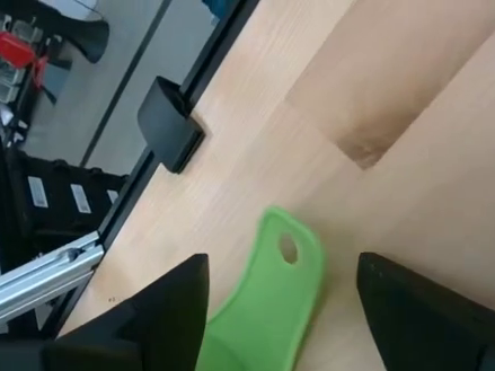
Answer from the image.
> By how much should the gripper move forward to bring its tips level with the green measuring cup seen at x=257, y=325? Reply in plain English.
The fingertips would draw level with the green measuring cup seen at x=257, y=325 after a forward move of 0.014 m.
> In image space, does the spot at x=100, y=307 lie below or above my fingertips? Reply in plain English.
The spot at x=100, y=307 appears below the fingertips in the frame.
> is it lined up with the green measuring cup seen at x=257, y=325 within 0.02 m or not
no
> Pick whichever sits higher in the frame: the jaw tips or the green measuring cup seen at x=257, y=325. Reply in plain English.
The jaw tips are higher in the frame.
